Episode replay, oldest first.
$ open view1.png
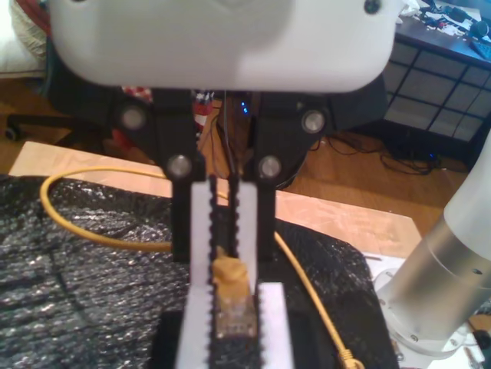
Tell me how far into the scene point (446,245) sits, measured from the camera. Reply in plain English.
0.50 meters, roughly.
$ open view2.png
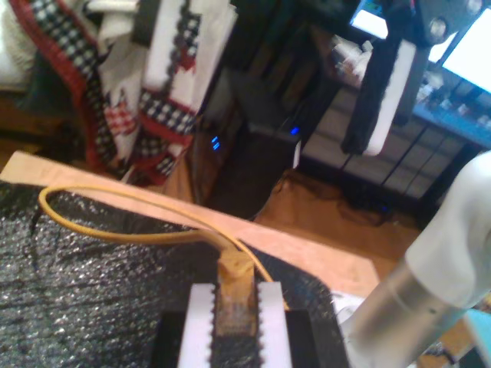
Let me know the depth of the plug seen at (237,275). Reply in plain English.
0.13 meters.
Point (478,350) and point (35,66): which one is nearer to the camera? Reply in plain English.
Should be point (478,350).
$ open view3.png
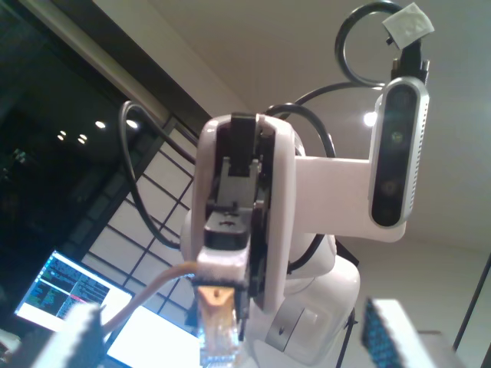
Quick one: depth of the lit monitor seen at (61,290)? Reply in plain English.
Close to 1.99 meters.
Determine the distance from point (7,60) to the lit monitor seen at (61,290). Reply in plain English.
Looks like 1.20 meters.
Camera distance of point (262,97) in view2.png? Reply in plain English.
Roughly 1.96 meters from the viewpoint.
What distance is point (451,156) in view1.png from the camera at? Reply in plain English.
2.65 meters, roughly.
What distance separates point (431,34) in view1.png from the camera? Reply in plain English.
It's 1.78 meters away.
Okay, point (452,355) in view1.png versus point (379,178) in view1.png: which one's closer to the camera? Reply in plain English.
point (452,355) in view1.png
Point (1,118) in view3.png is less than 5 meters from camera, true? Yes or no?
Yes.
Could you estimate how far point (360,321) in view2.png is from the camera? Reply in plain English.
Maybe 0.61 meters.
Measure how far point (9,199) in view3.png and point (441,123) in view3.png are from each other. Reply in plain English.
About 2.11 meters apart.
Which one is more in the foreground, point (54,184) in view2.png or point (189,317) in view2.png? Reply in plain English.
Point (189,317) in view2.png, it seems.
